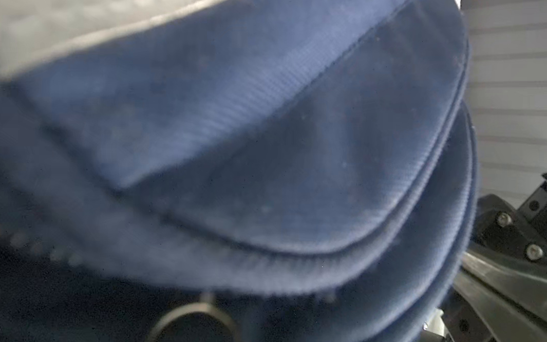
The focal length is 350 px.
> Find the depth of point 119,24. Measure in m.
0.049 metres
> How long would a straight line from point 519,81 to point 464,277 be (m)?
0.691 metres
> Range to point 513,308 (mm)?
135 millimetres
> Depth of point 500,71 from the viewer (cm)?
64.8 centimetres
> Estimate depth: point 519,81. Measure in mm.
627 millimetres
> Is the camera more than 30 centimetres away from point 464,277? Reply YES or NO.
NO
